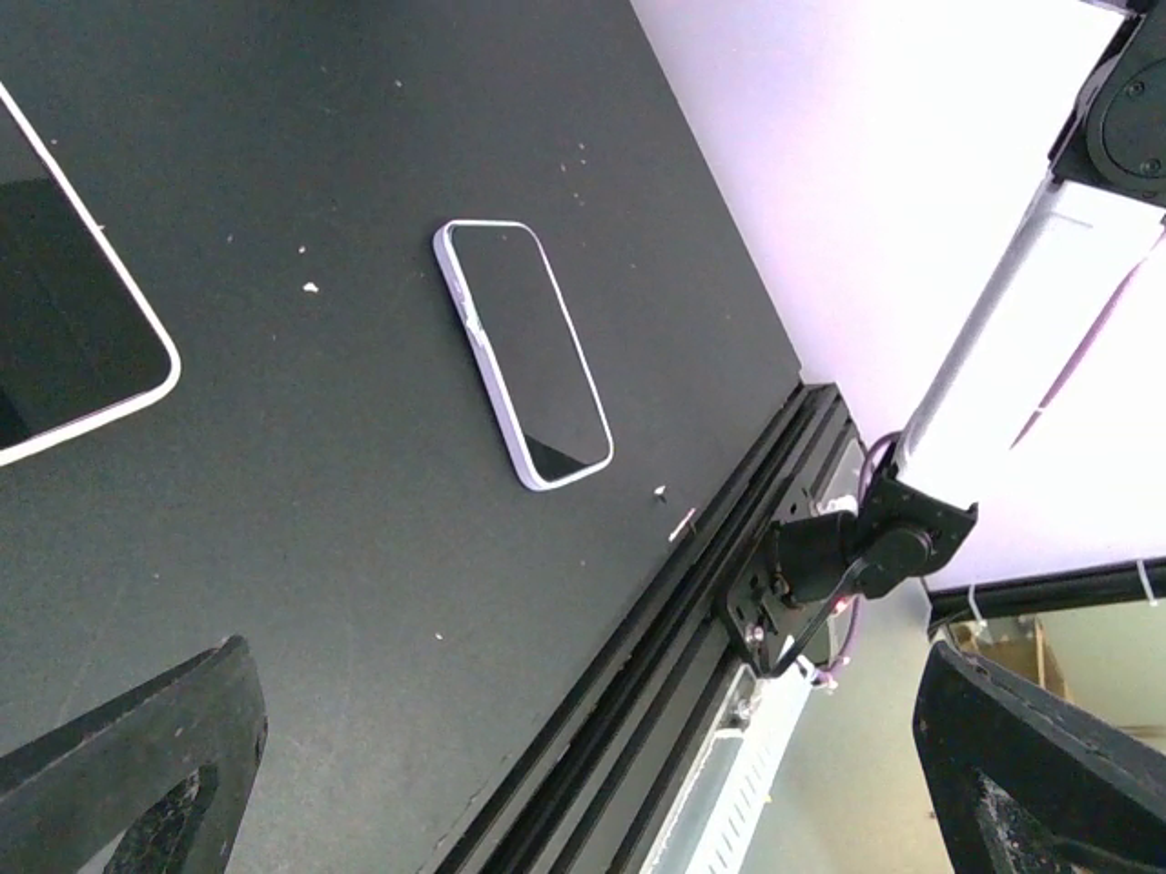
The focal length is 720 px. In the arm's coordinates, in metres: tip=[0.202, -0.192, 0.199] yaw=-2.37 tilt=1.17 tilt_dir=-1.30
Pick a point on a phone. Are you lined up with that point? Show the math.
Phone: pixel (500, 277)
Going straight down, the gripper lands at: (109, 755)
Gap right in the image ≈ 0.116 m
Gap up in the image ≈ 0.248 m
Image right, in the arm's axes = (cos(yaw), sin(yaw)) = (cos(-2.37), sin(-2.37)) = (-0.717, -0.697)
Image up, in the arm's axes = (-sin(yaw), cos(yaw)) = (0.697, -0.717)
Move = gap right × image right + gap up × image up = 0.116 × (-0.717, -0.697) + 0.248 × (0.697, -0.717) = (0.090, -0.259) m
New position = tip + move = (0.202, -0.192) + (0.090, -0.259) = (0.292, -0.451) m
Length of the move = √(0.090² + (-0.259)²) = 0.274 m
Lined up (within 0.02 m)? 0.274 ≥ 0.02, so no
